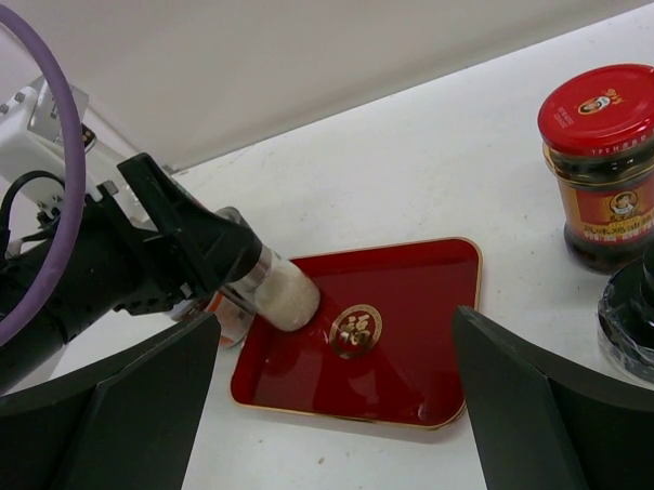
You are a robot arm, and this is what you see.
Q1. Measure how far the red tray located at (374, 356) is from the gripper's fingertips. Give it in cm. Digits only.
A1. 23.5

